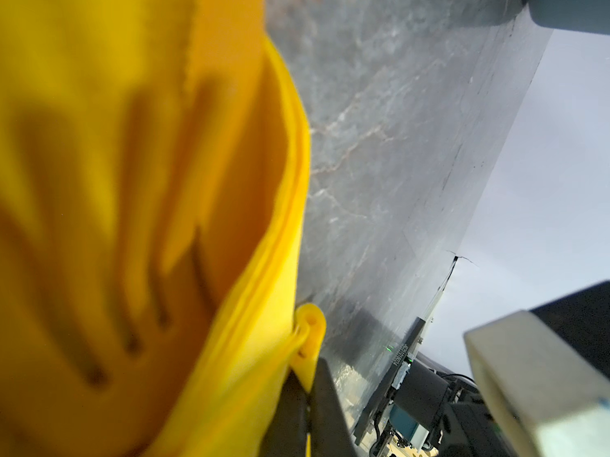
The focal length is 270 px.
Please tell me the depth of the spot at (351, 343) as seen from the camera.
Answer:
approximately 15.2 cm
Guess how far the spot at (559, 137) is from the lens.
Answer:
approximately 43.8 cm
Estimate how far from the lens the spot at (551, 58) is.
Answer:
approximately 41.5 cm
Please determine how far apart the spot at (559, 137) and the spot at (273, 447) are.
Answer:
approximately 58.5 cm
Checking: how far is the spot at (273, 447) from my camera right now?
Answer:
approximately 6.3 cm
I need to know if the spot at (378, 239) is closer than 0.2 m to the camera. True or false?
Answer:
true
